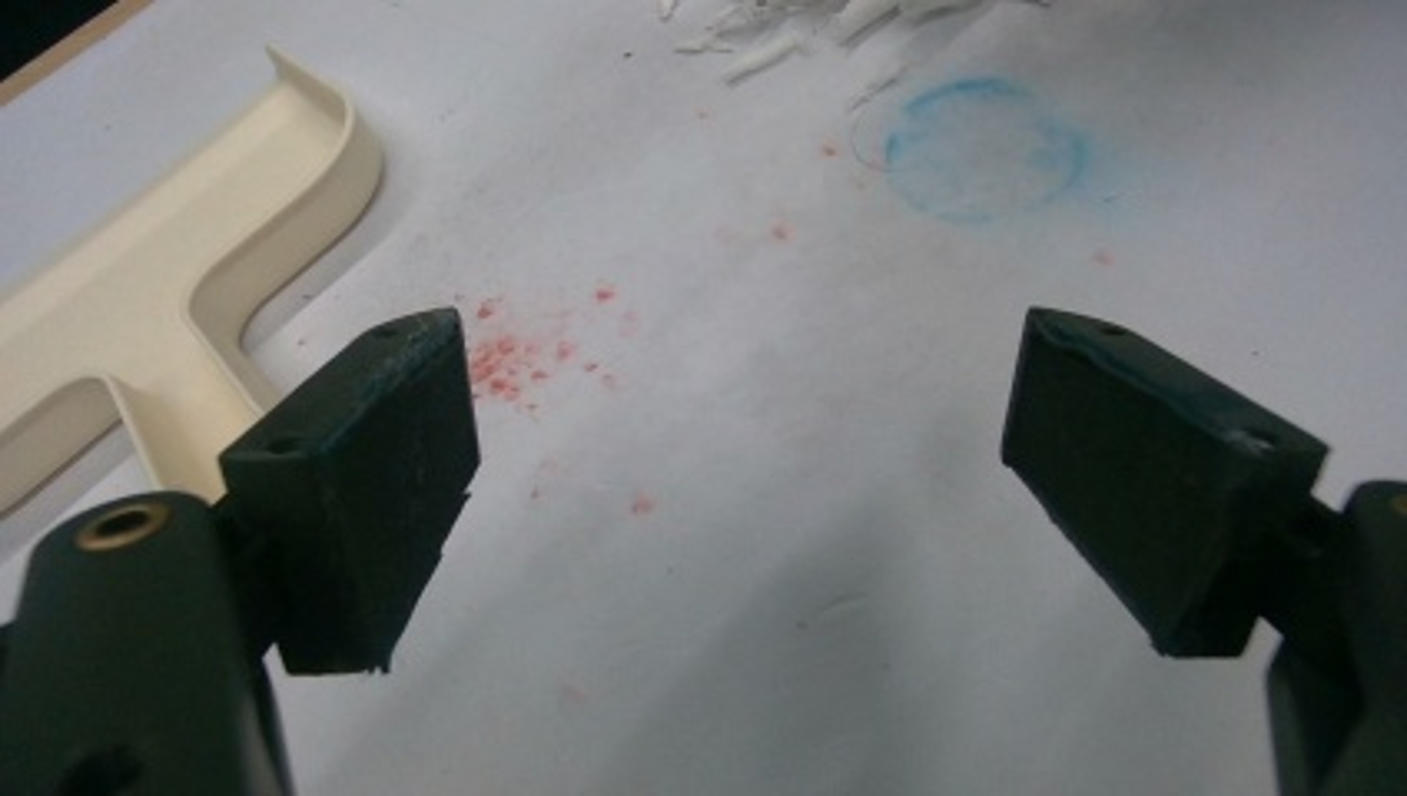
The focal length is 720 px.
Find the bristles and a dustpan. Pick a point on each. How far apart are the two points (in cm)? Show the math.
Bristles: at (764, 54), depth ≈ 21.2 cm
Dustpan: at (150, 316), depth ≈ 21.7 cm
Offset in the image plane ≈ 20.1 cm
Depth offset = 21.7 − 21.2 = 0.5 cm
Straight-line distance = √(offset in the image plane² + depth offset²) = √(20.1² + 0.5²) = 20.1 cm
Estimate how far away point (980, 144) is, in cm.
17.6
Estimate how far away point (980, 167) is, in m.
0.172
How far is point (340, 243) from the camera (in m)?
0.215
